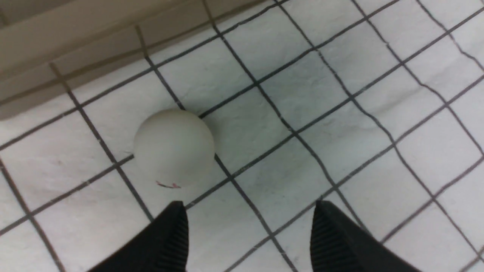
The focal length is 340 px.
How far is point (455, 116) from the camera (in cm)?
22.9
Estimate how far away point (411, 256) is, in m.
0.197
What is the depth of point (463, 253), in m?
0.203
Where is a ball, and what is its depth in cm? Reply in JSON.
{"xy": [179, 158], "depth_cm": 16.5}
